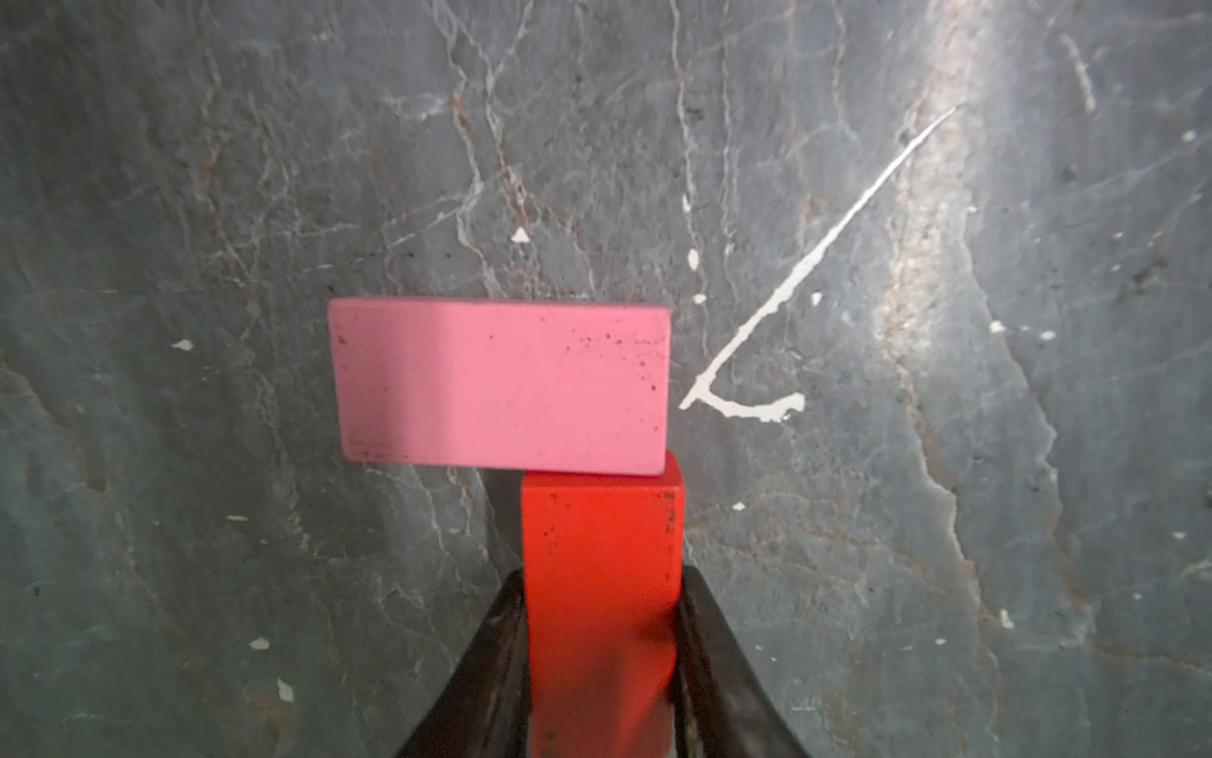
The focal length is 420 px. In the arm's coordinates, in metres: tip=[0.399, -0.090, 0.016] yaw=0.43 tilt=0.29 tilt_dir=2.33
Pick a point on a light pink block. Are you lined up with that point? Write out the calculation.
Light pink block: pixel (501, 383)
Going straight down, the gripper lands at: (605, 602)
Offset right in the image ≈ -0.017 m
Offset up in the image ≈ 0.051 m
Image right, in the arm's axes = (cos(yaw), sin(yaw)) = (cos(0.43), sin(0.43)) = (0.909, 0.417)
Image up, in the arm's axes = (-sin(yaw), cos(yaw)) = (-0.417, 0.909)
Move = offset right · image right + offset up · image up = -0.017 · (0.909, 0.417) + 0.051 · (-0.417, 0.909) = (-0.037, 0.039) m
New position = tip + move = (0.399, -0.090) + (-0.037, 0.039) = (0.362, -0.051) m
Length of the move = √((-0.037)² + 0.039²) = 0.054 m
Lined up (within 0.02 m)? 0.054 ≥ 0.02, so no
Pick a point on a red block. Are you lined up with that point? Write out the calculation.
Red block: pixel (600, 525)
Going straight down, the gripper lands at: (605, 602)
Offset right in the image ≈ 0.000 m
Offset up in the image ≈ 0.027 m
Image right, in the arm's axes = (cos(yaw), sin(yaw)) = (cos(0.43), sin(0.43)) = (0.909, 0.417)
Image up, in the arm's axes = (-sin(yaw), cos(yaw)) = (-0.417, 0.909)
Move = offset right · image right + offset up · image up = 0.000 · (0.909, 0.417) + 0.027 · (-0.417, 0.909) = (-0.011, 0.025) m
New position = tip + move = (0.399, -0.090) + (-0.011, 0.025) = (0.388, -0.065) m
Length of the move = √((-0.011)² + 0.025²) = 0.027 m
Lined up (within 0.02 m)? 0.027 ≥ 0.02, so no
